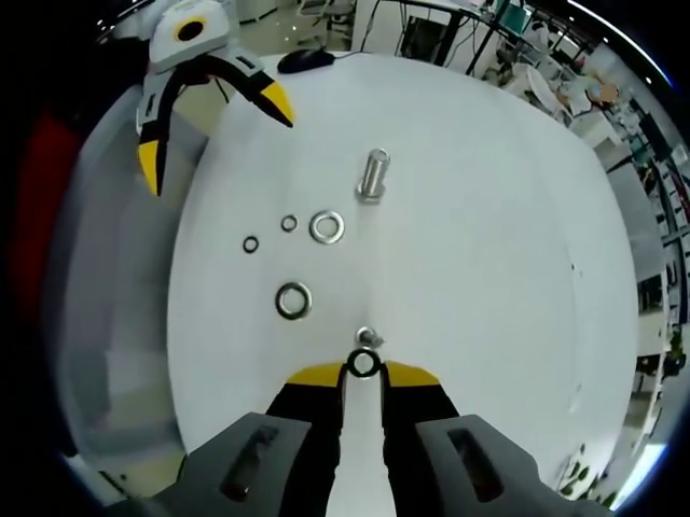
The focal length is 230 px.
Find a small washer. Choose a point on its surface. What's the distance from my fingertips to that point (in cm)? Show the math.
Where the fingertips would meet: at (359, 366), depth: about 12.5 cm
Small washer: at (325, 215), depth: about 23.5 cm
Ahead = object depth - fingertip depth = 23.5 - 12.5 = 11.0 cm
Right of the fingertips: about -3.3 cm
Down from the fingertips: about -11.0 cm
Distance = sqrt(ahead^2 + right^2 + down^2) = sqrt(11.0^2 + (-3.3)^2 + (-11.0)^2) = 15.9 cm
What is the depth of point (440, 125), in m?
0.293
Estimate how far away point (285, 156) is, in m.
0.253
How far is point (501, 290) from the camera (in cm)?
23.2
